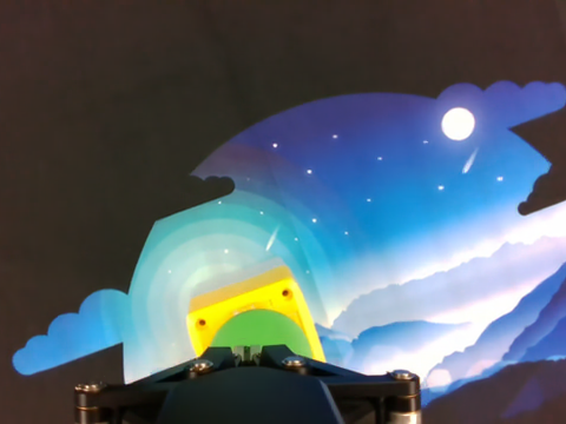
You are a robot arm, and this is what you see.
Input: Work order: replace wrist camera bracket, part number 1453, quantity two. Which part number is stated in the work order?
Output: Part number 1453
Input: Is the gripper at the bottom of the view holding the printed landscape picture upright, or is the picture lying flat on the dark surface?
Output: The picture is lying flat on the dark surface.
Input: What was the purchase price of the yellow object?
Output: The photo does not show what the yellow object cost.
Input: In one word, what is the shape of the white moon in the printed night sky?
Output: Round
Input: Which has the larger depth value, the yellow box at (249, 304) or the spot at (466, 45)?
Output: the spot at (466, 45)
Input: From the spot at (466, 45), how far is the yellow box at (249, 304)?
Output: about 0.232 meters
